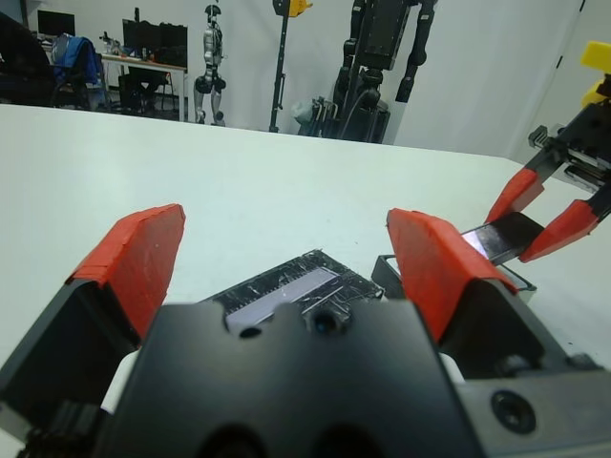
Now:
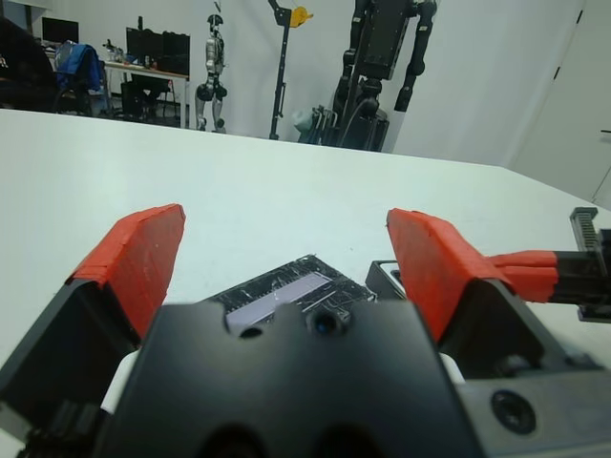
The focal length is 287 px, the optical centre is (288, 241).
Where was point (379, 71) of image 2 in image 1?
[380, 61]
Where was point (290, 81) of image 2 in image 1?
[290, 72]
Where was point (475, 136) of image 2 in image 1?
[477, 127]
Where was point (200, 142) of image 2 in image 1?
[200, 136]
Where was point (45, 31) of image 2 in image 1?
[41, 25]
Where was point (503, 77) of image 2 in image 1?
[505, 67]
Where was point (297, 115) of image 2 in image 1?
[297, 107]
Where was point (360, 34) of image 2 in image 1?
[360, 24]
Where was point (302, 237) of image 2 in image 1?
[306, 231]
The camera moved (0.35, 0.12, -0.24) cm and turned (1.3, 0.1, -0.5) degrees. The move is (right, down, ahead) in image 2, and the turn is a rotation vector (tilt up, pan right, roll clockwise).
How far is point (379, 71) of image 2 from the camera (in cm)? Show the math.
Match in image 1: (380, 61)
Lens distortion: small
Corrected for the turn = (380, 61) rotated by (-1.3, -0.1, 0.5) degrees = (380, 71)
Shift in x = 380 - 379 = 1 px, too small to triangulate
Depth ≈ 150.0 cm
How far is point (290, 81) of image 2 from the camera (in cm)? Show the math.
Match in image 1: (290, 72)
Lens distortion: small
Corrected for the turn = (290, 72) rotated by (-1.3, -0.1, 0.5) degrees = (291, 81)
Shift in x = 291 - 290 = 1 px, too small to triangulate
Depth ≈ 250.2 cm
